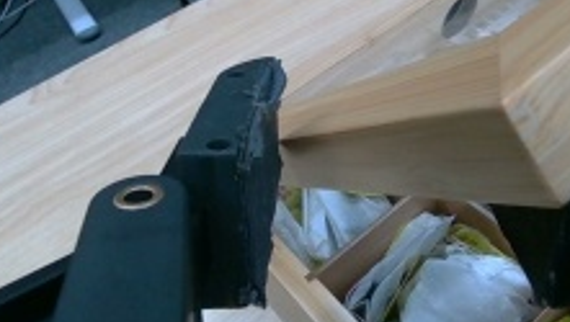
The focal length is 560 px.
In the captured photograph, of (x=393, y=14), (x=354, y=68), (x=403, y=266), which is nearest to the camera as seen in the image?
(x=403, y=266)

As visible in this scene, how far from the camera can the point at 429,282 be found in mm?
214

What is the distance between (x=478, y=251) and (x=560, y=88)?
16.7 cm

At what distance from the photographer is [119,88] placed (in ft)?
1.449

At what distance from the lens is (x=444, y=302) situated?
210 millimetres

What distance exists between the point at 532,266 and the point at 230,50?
0.380 meters

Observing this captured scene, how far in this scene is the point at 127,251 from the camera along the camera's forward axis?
69 mm

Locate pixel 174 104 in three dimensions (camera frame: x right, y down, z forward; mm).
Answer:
(-80, -42, 416)

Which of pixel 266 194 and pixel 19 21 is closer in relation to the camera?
pixel 266 194

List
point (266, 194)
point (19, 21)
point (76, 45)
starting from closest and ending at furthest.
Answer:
1. point (266, 194)
2. point (76, 45)
3. point (19, 21)

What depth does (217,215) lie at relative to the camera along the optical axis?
85mm

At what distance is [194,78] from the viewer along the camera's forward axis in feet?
1.414

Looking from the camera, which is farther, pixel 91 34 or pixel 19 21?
pixel 19 21

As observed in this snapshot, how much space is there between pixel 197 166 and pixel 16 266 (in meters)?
0.309

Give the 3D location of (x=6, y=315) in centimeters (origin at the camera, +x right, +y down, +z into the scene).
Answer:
(-3.4, 1.9, 7.4)

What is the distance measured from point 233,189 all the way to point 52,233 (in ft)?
1.018

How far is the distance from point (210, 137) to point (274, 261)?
0.147m

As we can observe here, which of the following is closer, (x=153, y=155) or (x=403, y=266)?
(x=403, y=266)

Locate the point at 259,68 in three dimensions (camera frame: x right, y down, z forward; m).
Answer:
(-0.005, -0.019, 0.113)

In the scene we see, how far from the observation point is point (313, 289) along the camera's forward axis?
0.705 feet

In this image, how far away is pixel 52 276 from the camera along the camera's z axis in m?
0.077

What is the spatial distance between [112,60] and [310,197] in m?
0.276

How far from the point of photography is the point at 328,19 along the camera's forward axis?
1.465 ft
